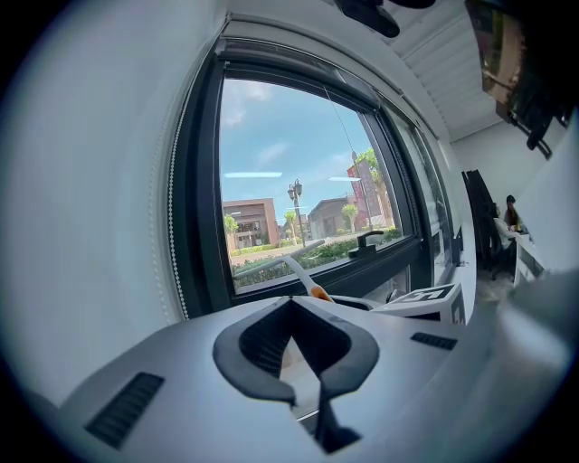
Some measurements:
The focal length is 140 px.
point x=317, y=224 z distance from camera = 41 centimeters
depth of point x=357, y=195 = 50 centimeters
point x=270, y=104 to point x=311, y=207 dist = 43 centimeters
